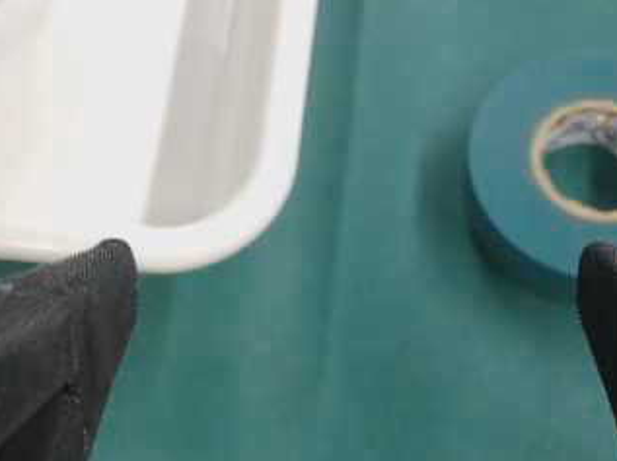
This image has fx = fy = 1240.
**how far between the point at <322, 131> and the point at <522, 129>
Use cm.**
About 5.7 centimeters

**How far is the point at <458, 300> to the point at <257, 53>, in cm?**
About 8.5 centimeters

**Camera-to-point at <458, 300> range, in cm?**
About 32.9 centimeters

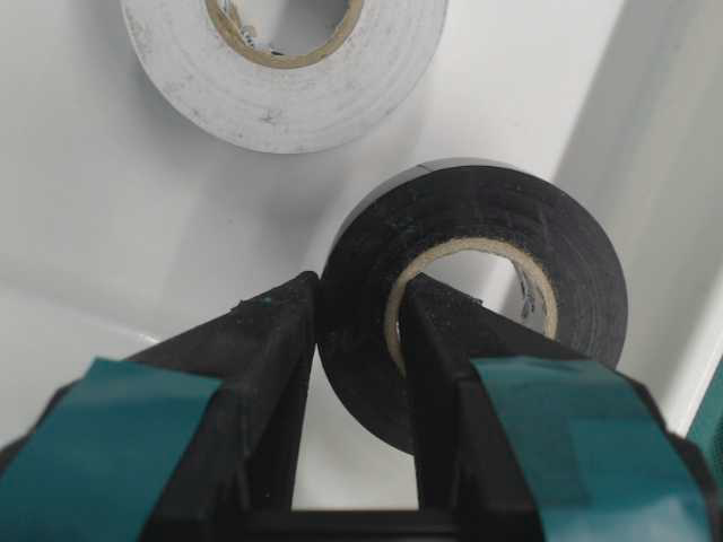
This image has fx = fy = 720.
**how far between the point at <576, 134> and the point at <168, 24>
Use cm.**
About 10.7 centimeters

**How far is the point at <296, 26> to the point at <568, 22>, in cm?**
About 7.1 centimeters

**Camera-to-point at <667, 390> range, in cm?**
About 9.5 centimeters

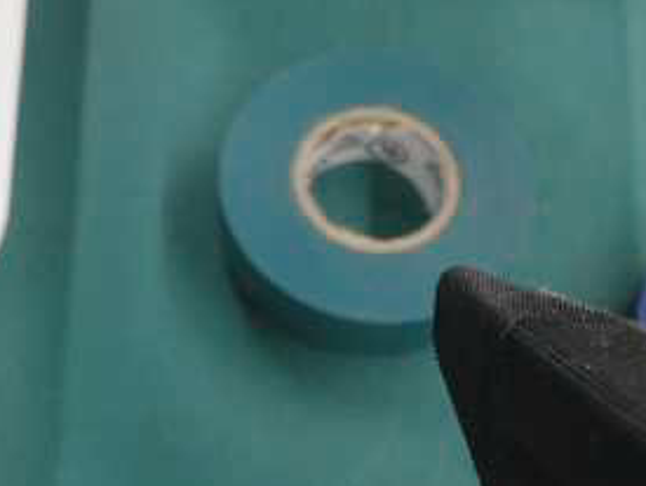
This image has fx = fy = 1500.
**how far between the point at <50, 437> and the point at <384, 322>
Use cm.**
About 7.6 centimeters

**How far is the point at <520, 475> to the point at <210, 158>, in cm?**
About 22.0 centimeters

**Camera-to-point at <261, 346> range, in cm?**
About 33.5 centimeters

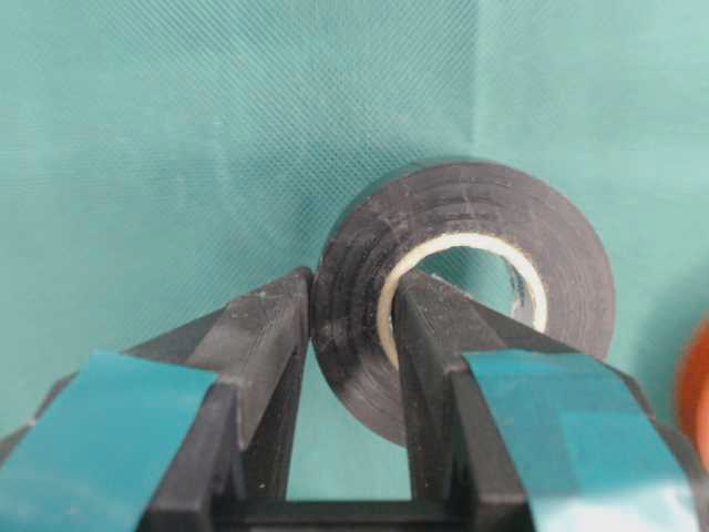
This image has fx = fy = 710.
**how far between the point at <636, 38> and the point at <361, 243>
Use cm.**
About 10.1 centimeters

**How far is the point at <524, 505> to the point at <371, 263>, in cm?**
About 7.7 centimeters

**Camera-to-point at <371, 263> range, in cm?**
About 14.2 centimeters

